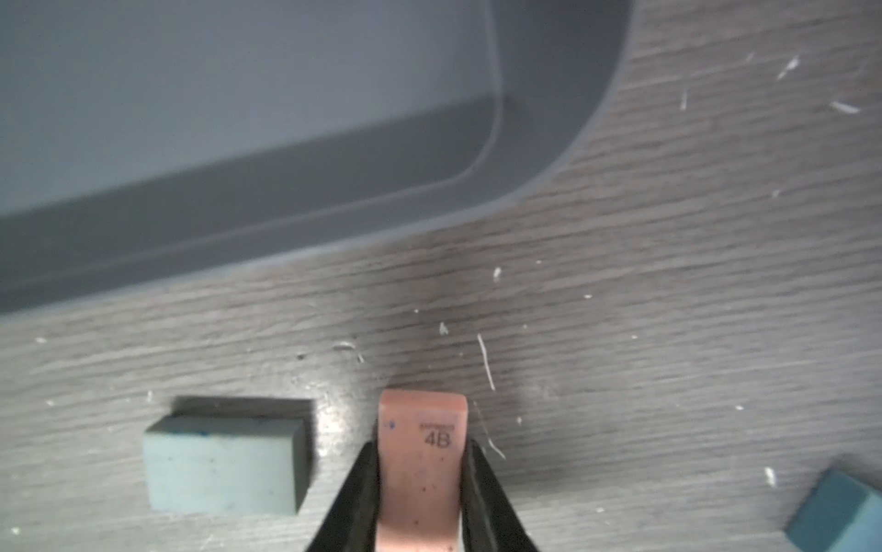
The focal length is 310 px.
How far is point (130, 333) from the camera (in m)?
0.094
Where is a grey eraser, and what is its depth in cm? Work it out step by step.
Position in the image: (218, 464)
Edges: (144, 463), (307, 468)
Span in pixels = √((307 - 144)² + (468 - 463)²) = 163 px
Physical span ≈ 4.7 cm
Depth = focal length · physical span / span in pixels = 310 · 4.7 / 163 = 8.9 cm
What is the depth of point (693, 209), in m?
0.082
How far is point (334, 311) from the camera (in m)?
0.090
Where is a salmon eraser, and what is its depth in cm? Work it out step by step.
Position in the image: (424, 418)
Edges: (379, 470), (461, 472)
Span in pixels = √((461 - 379)² + (472 - 470)²) = 82 px
Physical span ≈ 2.2 cm
Depth = focal length · physical span / span in pixels = 310 · 2.2 / 82 = 8.3 cm
